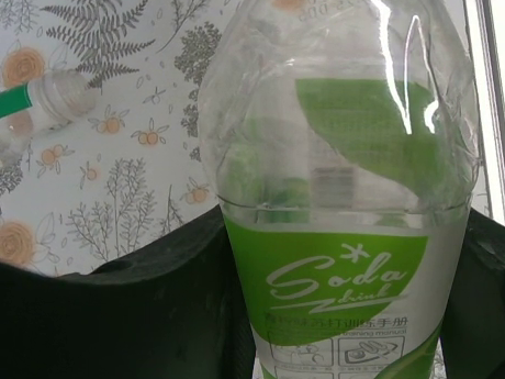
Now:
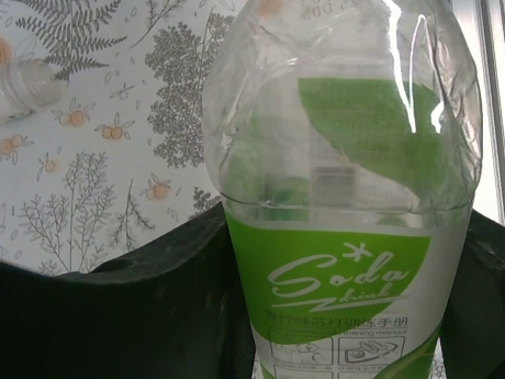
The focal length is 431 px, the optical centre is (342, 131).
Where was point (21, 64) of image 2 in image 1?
[55, 75]
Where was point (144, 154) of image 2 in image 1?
[180, 158]
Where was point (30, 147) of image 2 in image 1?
[71, 156]
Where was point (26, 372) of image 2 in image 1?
on the gripper
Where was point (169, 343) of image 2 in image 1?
on the gripper
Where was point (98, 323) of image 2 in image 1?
on the gripper
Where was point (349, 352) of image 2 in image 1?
moved
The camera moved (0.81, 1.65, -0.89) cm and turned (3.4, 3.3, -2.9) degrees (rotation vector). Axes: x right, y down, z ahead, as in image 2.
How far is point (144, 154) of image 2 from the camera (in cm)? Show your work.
In image 1: (180, 158)
Lens distortion: small
Without the rotation = (180, 158) rotated by (-3.4, -3.3, 2.9) degrees = (148, 176)
Shift in y = 176 − 154 = 22 px
Pixels from centre = 176 − 131 = 45 px
Depth = (focal length × move down − pixels from centre × move ahead) ÷ shift = (431 × 1.65 − 45 × (-0.89)) ÷ 22 = (711.15 − (-40.05)) ÷ 22 = 751.2 ÷ 22 = 34.1 cm
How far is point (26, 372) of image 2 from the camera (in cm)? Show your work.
In image 1: it moves with the camera, so can't triangulate
Depth ≈ 3.9 cm
